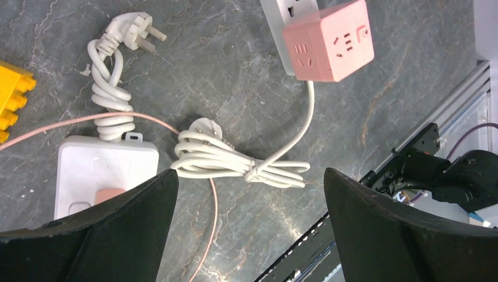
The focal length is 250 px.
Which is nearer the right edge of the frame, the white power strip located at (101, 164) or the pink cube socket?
the pink cube socket
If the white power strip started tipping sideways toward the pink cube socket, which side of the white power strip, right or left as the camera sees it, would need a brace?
right
